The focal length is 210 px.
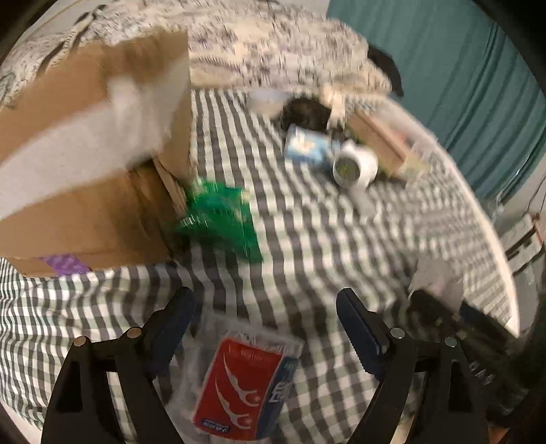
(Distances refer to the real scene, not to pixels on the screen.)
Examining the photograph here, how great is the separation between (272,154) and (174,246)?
0.16 metres

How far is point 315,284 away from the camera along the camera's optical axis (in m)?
0.15

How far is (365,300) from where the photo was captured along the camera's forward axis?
150mm

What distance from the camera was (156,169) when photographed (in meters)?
0.09

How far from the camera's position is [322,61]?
0.36 metres

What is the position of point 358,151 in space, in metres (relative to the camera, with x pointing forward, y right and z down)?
(0.198, 0.098, -0.086)

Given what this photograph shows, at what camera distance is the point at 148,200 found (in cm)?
9.6

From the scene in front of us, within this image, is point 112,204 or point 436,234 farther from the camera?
point 436,234

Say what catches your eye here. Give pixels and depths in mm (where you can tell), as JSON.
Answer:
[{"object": "blue-white packet", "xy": [304, 147], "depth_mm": 234}, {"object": "green packet", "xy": [222, 219], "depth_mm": 158}, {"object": "cardboard box", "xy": [85, 171]}]

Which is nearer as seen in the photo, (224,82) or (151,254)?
(151,254)

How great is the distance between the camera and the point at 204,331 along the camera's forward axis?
12.0 cm

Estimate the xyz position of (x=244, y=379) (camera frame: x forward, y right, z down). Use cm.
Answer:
(10.6, -1.4, 9.1)

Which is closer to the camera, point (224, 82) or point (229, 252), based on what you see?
point (229, 252)

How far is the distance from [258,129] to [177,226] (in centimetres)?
19.3

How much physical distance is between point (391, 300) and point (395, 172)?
5.34 inches

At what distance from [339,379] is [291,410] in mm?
39

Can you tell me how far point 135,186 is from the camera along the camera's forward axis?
0.09 metres

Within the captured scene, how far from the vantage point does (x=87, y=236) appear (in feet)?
0.31
